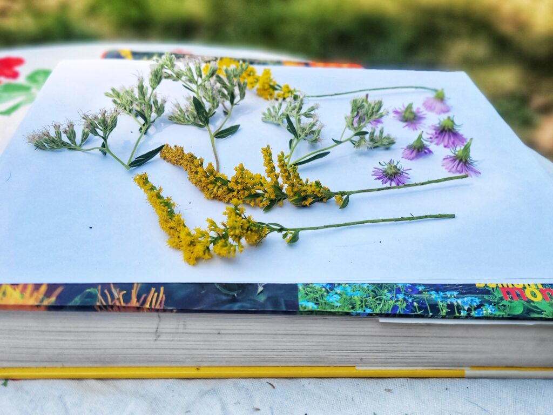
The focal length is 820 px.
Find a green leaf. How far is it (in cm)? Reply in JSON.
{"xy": [313, 158], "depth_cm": 45.3}
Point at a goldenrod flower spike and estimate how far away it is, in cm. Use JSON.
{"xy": [228, 228], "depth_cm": 38.7}
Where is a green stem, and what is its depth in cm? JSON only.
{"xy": [367, 222], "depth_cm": 42.0}
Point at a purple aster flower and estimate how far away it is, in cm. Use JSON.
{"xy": [446, 134], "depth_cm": 48.9}
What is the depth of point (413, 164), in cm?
46.6
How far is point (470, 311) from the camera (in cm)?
38.7
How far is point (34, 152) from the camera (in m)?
0.443
